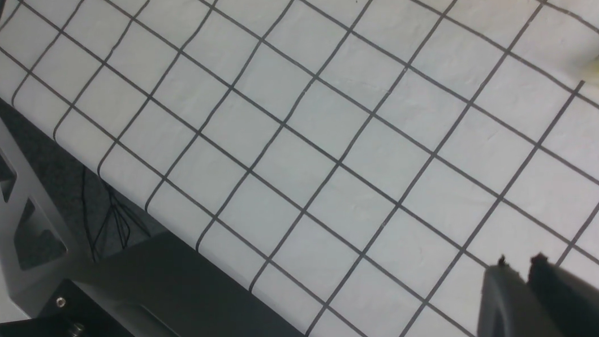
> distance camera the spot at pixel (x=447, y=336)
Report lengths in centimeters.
Approximately 30.5 centimeters.
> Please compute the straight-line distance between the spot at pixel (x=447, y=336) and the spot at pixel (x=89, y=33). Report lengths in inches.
Around 13.3 inches, point to point.
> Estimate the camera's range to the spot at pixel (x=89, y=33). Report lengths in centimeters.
I'd estimate 40.5 centimeters.
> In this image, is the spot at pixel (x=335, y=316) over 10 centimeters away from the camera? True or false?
True.
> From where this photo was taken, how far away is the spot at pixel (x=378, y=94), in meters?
It's 0.341 meters away.
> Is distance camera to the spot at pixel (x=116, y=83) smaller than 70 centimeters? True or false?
True.
